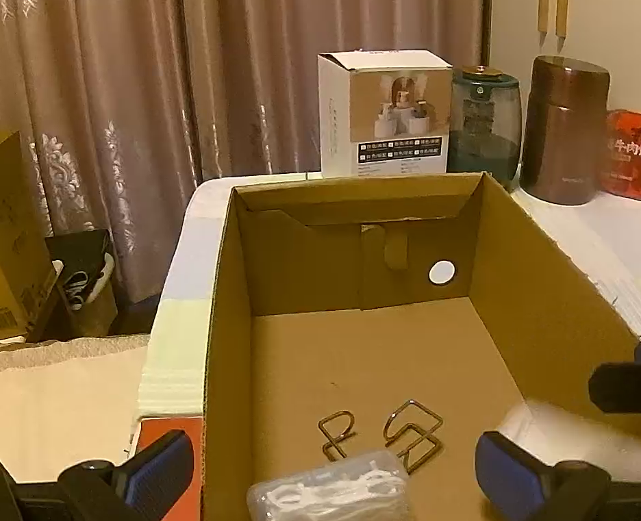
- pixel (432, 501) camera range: 0.29 m.
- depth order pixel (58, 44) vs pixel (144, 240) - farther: Pixel (144, 240).
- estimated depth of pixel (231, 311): 0.32 m.
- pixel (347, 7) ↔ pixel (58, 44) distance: 0.87 m.
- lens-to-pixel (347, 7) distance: 1.35 m.
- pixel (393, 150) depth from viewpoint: 0.60 m.
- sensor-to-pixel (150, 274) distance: 1.74 m.
